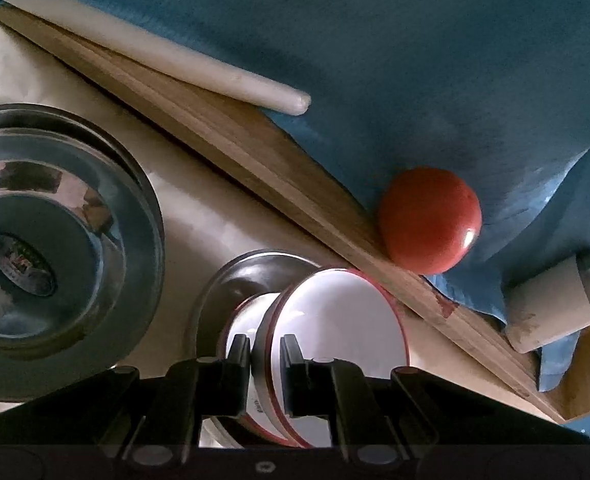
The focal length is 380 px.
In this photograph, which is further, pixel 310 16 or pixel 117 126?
pixel 117 126

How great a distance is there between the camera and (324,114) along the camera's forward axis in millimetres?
255

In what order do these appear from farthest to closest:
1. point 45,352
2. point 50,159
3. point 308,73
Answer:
1. point 308,73
2. point 50,159
3. point 45,352

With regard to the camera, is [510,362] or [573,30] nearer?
[573,30]

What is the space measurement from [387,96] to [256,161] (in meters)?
0.094

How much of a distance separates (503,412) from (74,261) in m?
0.196

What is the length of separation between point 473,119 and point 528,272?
0.579 feet

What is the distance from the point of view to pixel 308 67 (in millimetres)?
234

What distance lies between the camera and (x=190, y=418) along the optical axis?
0.235ft

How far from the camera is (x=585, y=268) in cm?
26.0

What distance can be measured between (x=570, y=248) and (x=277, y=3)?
30.2cm

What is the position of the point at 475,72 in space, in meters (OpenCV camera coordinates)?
(0.106, -0.097, 0.196)

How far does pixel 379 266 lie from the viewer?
0.244 meters

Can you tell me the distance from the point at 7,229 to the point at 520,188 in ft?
1.021

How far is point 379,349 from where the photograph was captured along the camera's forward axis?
0.590 feet

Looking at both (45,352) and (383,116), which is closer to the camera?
(45,352)

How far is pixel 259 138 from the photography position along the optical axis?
0.773 ft

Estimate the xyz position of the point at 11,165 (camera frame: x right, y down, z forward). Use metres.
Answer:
(-0.159, -0.042, 0.175)

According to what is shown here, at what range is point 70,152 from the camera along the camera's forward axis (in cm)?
19.9

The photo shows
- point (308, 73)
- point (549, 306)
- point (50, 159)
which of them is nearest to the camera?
point (50, 159)

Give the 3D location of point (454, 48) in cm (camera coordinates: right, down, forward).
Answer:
(9.4, -11.0, 19.4)

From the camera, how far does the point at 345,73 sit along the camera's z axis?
23.2cm

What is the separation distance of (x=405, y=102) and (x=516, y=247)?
165mm
